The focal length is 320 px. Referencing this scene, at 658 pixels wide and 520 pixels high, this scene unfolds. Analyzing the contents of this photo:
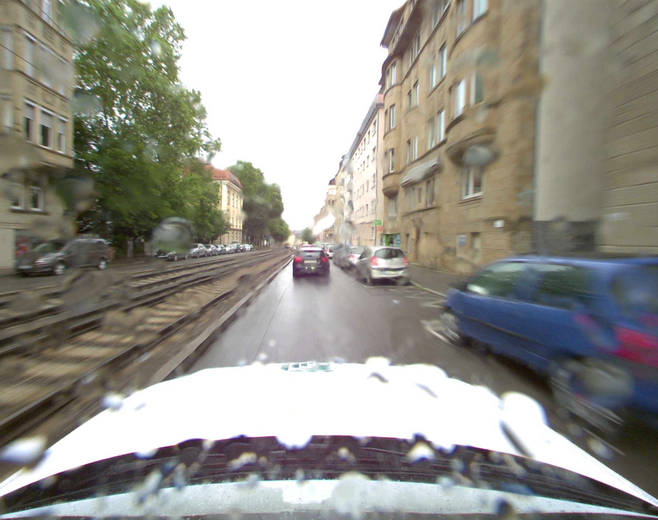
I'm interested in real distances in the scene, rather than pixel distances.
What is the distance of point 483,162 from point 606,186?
5299 millimetres

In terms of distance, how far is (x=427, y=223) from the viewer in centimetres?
1789

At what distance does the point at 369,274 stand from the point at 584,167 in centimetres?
771

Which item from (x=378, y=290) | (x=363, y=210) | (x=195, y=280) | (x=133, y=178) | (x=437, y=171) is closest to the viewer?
(x=378, y=290)

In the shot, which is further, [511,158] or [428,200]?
[428,200]

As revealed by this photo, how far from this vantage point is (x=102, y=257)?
657 inches

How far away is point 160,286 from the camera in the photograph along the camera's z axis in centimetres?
1091

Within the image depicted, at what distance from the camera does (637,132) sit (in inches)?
273

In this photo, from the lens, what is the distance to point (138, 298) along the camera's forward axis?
26.1 feet

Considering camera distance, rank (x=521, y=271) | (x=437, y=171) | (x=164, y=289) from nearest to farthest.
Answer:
1. (x=521, y=271)
2. (x=164, y=289)
3. (x=437, y=171)

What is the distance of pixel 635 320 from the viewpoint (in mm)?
2639

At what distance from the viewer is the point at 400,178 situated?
2372 centimetres

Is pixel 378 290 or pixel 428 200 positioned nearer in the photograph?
pixel 378 290

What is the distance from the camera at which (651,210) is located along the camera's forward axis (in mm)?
6699

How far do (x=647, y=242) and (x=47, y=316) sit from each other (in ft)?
39.7

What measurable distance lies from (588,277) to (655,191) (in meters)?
5.71

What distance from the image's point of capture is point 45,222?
17971 mm

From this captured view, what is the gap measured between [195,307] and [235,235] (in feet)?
212

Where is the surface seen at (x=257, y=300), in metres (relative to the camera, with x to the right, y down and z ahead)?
(-2.01, 1.09, 8.59)

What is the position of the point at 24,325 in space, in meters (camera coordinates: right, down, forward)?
(-5.61, 1.20, 5.41)

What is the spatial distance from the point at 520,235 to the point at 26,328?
41.8ft

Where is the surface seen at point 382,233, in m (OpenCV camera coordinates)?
(4.53, -2.31, 27.87)
